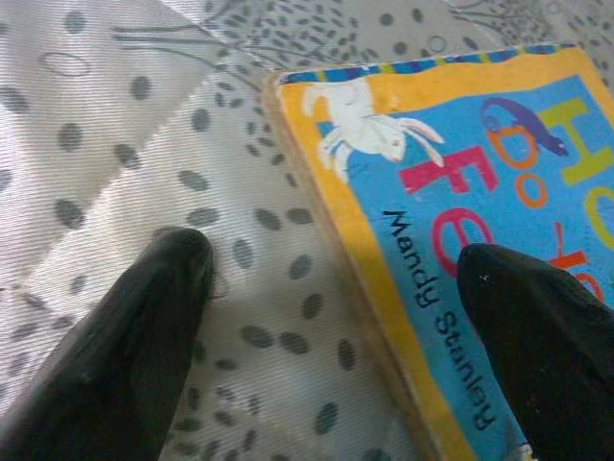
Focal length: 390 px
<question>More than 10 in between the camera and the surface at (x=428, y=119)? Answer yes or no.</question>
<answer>No.</answer>
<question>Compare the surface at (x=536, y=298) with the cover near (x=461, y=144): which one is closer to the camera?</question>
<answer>surface at (x=536, y=298)</answer>
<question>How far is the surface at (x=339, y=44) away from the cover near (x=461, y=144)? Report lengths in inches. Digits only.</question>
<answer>2.2</answer>
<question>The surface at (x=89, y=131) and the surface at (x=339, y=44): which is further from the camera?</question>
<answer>surface at (x=339, y=44)</answer>
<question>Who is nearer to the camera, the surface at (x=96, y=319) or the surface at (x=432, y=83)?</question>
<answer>surface at (x=96, y=319)</answer>
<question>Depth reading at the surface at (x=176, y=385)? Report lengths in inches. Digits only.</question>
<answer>3.1</answer>
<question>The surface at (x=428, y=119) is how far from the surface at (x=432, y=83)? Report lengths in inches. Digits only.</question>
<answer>0.7</answer>
